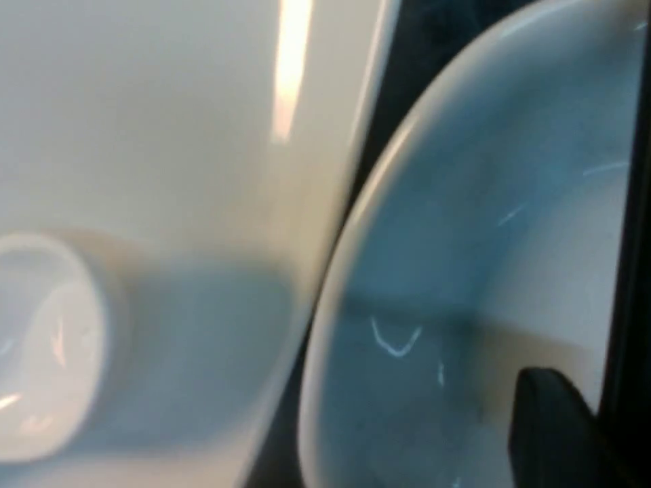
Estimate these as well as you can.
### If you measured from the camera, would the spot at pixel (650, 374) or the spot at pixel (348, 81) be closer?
It's the spot at pixel (650, 374).

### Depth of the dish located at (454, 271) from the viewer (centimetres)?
The dish located at (454, 271) sits about 11.9 cm away.

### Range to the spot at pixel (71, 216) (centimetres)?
14.2 cm, roughly.

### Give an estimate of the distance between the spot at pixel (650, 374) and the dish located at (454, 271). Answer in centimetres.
I get 4.7 cm.

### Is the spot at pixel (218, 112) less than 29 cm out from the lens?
yep

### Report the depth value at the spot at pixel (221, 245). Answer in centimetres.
Estimated at 13.8 cm.

